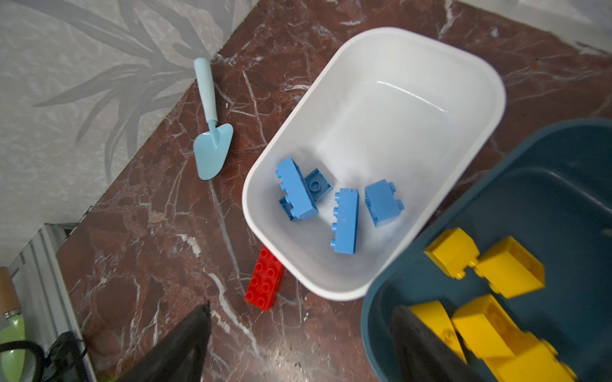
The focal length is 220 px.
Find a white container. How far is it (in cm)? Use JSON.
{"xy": [390, 31], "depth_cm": 22.0}
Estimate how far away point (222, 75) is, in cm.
37.4
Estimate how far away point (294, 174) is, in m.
0.239
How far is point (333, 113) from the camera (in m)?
0.280
